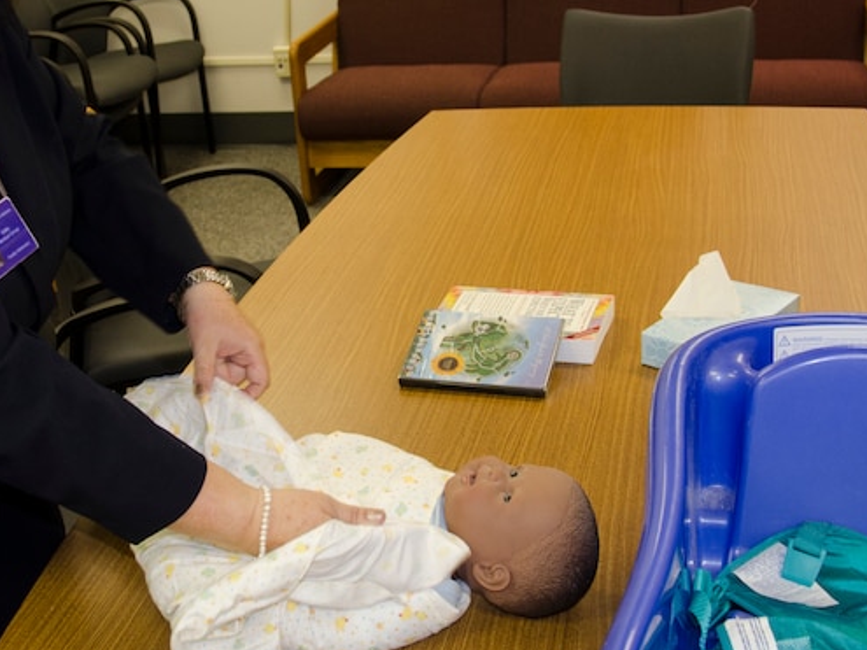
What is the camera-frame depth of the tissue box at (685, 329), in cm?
161.6
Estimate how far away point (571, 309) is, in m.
1.75
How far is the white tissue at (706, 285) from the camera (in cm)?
170.1
